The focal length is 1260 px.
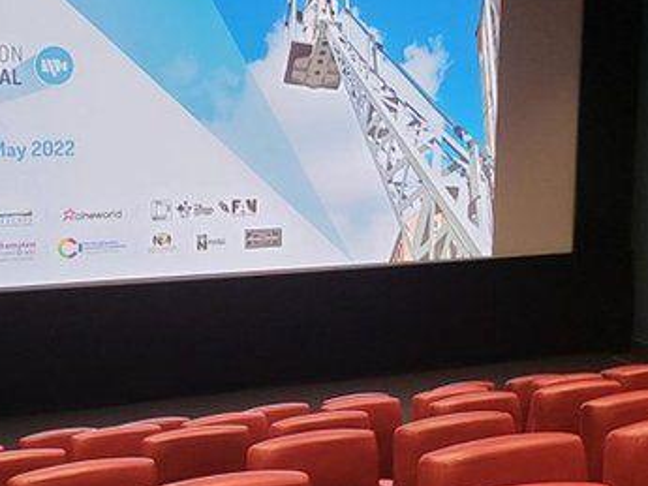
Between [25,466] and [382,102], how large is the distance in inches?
252

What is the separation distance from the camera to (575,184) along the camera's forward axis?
1109 centimetres

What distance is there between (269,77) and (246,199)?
921mm

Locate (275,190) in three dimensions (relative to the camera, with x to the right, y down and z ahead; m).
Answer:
(-0.37, -0.40, 9.62)

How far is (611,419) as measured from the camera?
162 inches

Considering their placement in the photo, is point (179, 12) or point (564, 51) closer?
point (179, 12)

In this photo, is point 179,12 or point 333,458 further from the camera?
point 179,12

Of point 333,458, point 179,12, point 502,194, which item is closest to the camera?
point 333,458

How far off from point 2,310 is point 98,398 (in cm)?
99

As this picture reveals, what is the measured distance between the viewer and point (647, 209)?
11324 millimetres

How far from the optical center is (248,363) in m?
9.83

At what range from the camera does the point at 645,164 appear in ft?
37.2

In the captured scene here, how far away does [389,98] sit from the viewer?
9948mm

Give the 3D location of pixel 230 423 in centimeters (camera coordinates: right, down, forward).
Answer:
(-36, 69, 475)

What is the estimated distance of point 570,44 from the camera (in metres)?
10.8

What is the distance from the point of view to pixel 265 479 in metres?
2.55

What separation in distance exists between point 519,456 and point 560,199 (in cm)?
833

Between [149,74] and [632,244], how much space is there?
490 cm

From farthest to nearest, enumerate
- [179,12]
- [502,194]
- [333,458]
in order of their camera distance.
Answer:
1. [502,194]
2. [179,12]
3. [333,458]

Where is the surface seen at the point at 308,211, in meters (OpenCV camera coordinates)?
(-0.12, -0.24, 9.79)

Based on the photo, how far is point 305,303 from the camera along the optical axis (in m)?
9.97

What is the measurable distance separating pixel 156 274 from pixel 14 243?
1.09m

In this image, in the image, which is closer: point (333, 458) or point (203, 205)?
point (333, 458)
